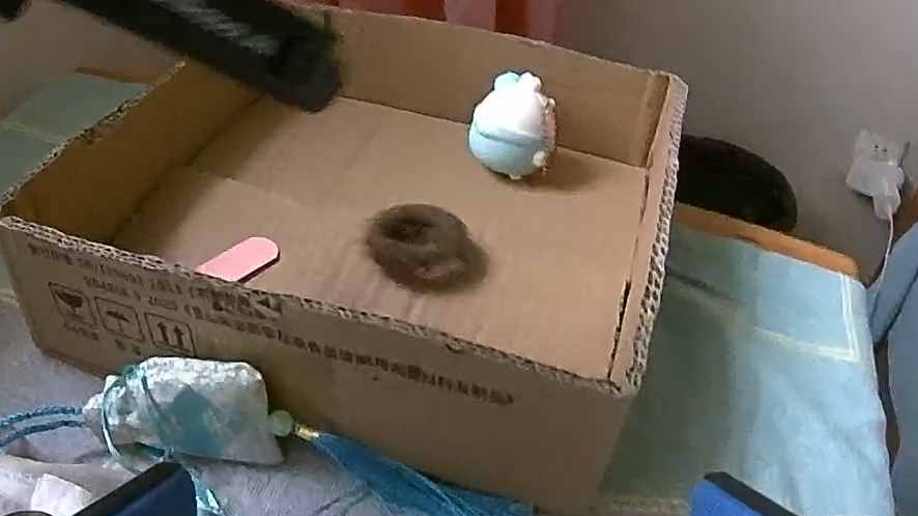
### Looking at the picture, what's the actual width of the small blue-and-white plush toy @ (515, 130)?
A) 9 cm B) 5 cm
B

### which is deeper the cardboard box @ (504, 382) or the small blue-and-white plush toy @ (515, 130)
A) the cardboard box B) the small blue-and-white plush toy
B

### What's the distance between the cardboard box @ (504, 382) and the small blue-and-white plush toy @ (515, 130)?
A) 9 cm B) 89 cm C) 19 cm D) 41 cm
C

